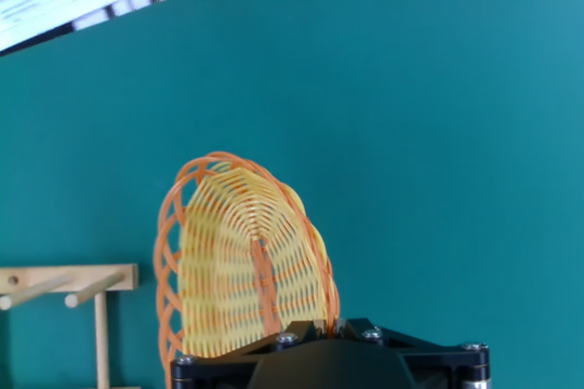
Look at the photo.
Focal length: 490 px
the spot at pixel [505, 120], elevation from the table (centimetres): 0.0
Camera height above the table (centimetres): 45.4
